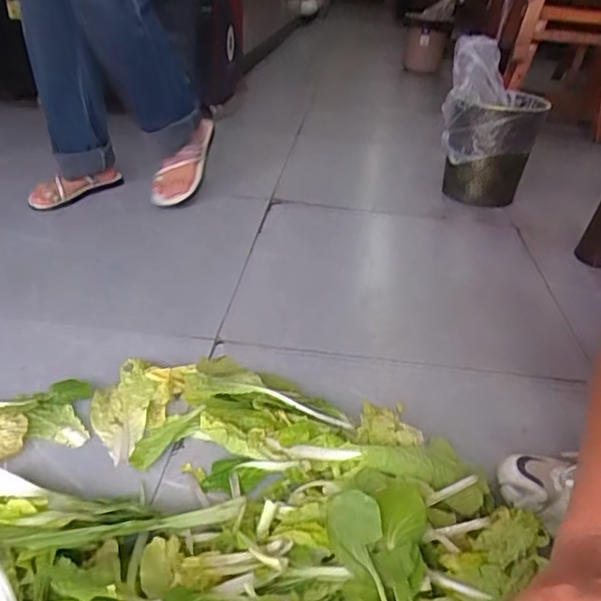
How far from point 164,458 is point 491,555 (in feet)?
1.238

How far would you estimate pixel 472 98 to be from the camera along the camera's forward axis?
4.770ft

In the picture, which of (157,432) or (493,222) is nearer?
(157,432)

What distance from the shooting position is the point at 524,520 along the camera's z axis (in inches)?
18.36

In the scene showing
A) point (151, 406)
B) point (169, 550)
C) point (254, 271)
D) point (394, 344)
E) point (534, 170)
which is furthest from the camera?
point (534, 170)

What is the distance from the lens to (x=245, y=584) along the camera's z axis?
0.478m

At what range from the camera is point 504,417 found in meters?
0.765

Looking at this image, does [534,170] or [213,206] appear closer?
[213,206]

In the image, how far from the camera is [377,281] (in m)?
1.293

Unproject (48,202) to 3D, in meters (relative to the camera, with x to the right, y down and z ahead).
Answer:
(-0.550, -0.213, 1.235)

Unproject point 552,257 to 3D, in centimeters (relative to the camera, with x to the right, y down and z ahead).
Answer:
(56.1, -9.5, 126.0)

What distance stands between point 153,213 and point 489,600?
1.046 meters

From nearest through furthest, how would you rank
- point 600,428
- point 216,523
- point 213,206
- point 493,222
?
point 600,428 → point 216,523 → point 213,206 → point 493,222

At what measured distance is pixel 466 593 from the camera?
48.0 cm

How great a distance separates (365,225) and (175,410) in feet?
2.522

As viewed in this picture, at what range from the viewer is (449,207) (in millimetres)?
1517

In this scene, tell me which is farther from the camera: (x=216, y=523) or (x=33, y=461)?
(x=33, y=461)

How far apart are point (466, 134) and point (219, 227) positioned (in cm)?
68.2

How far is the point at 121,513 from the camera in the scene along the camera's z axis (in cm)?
57.8

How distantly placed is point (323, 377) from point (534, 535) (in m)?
0.410

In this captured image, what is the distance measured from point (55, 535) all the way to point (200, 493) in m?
0.167

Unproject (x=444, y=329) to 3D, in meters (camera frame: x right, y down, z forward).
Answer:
(0.248, 0.049, 0.976)

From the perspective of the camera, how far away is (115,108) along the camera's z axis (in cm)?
139.4
